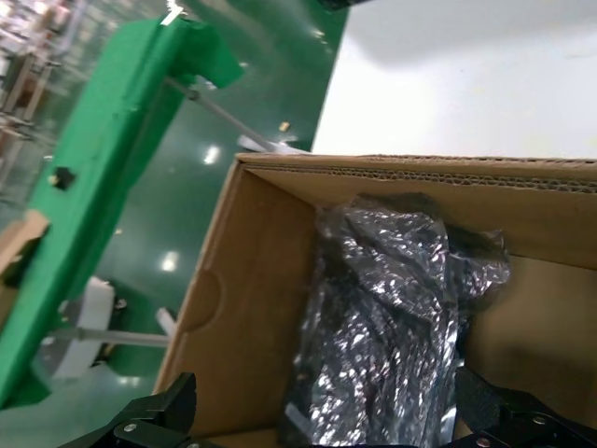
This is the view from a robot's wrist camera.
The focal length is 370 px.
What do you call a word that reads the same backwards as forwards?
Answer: a palindrome
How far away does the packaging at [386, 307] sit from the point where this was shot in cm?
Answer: 27.2 cm
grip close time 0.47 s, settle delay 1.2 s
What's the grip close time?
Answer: 0.47 s
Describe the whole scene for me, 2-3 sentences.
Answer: An open brown cardboard box takes up much of the view, with black gripper parts at the bottom edge and a glossy, wrinkled plastic package inside the box. A plain white surface is behind the box at the upper right. To the left there's a blurry green structure with metal rods over a shiny green floor.
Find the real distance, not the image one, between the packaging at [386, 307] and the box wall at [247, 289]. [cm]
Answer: 11.4 cm
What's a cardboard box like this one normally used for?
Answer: storing or shipping goods
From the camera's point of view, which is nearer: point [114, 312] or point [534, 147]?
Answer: point [534, 147]
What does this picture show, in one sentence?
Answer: A wrist or gripper camera is looking down into an open cardboard box with a shiny, crinkled plastic package inside.
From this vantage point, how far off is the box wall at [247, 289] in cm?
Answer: 30.9 cm
